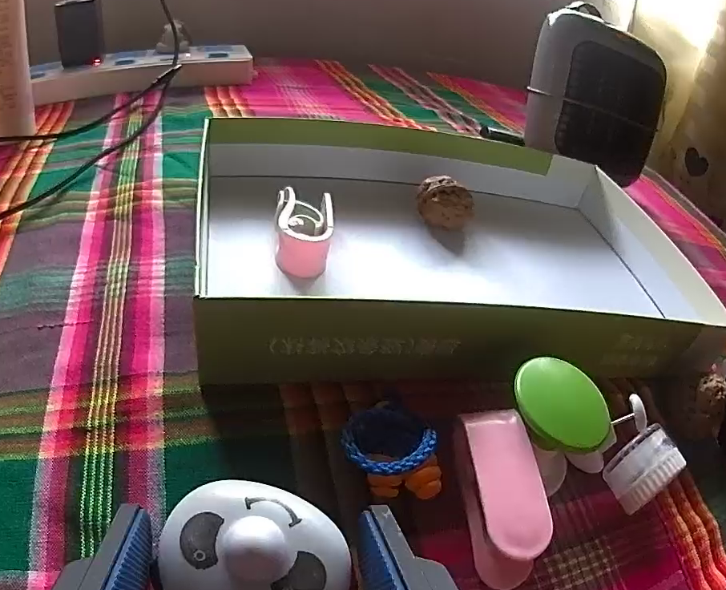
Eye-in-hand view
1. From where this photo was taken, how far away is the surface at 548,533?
I'd estimate 10.5 cm.
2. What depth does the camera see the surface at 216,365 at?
Approximately 14.3 cm.
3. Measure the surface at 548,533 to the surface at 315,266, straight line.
Just about 12.8 cm.
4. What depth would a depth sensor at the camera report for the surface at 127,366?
About 14.6 cm from the camera.
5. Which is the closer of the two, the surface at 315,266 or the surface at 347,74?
the surface at 315,266
